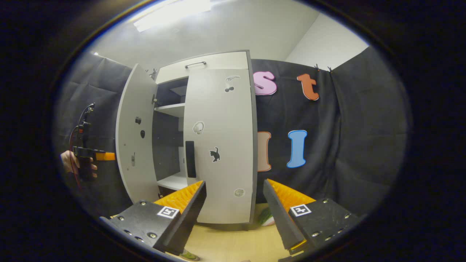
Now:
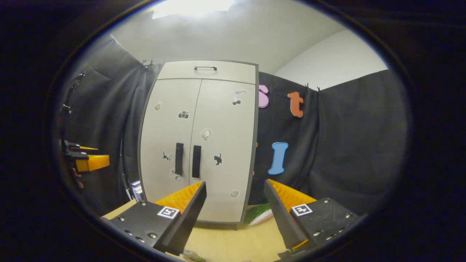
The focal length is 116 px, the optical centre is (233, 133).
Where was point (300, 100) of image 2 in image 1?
[313, 82]
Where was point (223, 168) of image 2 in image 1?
[223, 164]
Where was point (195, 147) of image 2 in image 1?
[187, 142]
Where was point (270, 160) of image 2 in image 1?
[288, 151]
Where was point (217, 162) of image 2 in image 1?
[215, 158]
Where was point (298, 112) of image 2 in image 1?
[312, 95]
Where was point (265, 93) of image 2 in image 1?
[272, 79]
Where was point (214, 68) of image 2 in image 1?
[204, 63]
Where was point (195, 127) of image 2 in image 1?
[186, 122]
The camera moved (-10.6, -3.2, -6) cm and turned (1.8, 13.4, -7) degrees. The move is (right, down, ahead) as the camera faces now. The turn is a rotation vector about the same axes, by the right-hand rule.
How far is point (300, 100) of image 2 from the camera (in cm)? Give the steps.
Same point in image 1: (313, 82)
Lens distortion: too large to triangulate
Depth ≈ 93.0 cm
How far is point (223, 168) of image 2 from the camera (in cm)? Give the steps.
Same point in image 1: (223, 164)
Lens distortion: too large to triangulate
Depth ≈ 44.4 cm
